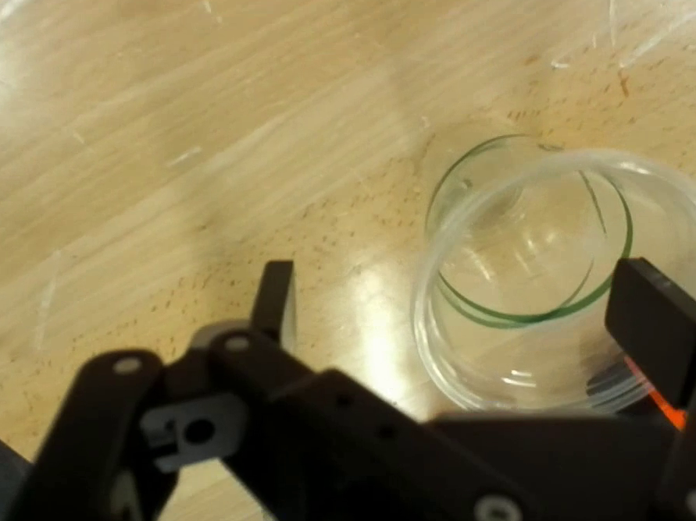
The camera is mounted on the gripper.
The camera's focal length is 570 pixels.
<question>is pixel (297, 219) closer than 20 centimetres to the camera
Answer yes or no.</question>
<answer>No.</answer>
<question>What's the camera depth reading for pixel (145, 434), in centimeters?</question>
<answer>Approx. 9.6 centimetres.</answer>
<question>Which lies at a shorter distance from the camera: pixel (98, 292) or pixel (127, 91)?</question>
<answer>Pixel (127, 91).</answer>
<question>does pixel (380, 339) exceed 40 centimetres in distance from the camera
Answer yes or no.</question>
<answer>No.</answer>
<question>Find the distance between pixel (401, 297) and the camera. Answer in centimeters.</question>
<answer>Approx. 28.2 centimetres.</answer>
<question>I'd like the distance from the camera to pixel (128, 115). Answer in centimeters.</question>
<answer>Approx. 24.0 centimetres.</answer>
